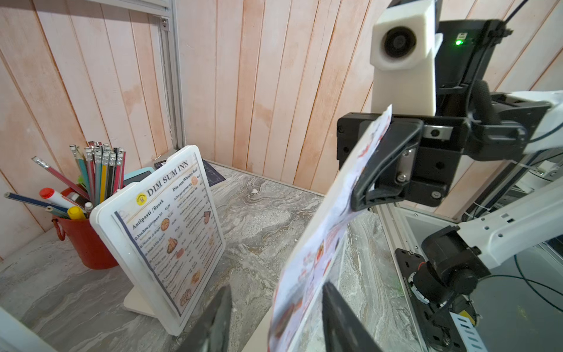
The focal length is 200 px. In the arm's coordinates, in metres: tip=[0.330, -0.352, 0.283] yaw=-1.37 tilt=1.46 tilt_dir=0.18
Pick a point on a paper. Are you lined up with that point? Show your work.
Paper: at (307, 259)
Spot straight below the gripper: (276, 291)
Offset right in the picture ~ 0.012 m
Offset up in the picture ~ 0.003 m
Picture right, in the arm's axes = (cos(yaw), sin(yaw)) = (cos(-1.37), sin(-1.37)) = (0.199, -0.980)
Picture up, in the arm's axes = (-sin(yaw), cos(yaw)) = (0.980, 0.199)
Move = offset right * picture right + offset up * picture up = 0.012 * (0.199, -0.980) + 0.003 * (0.980, 0.199) = (0.005, -0.011) m
Target = tip + move = (0.330, -0.352) + (0.005, -0.011) = (0.335, -0.363) m
Distance to move = sqrt(0.005**2 + (-0.011)**2) = 0.012 m
Lined up (within 0.02 m)? 0.012 < 0.02, so yes
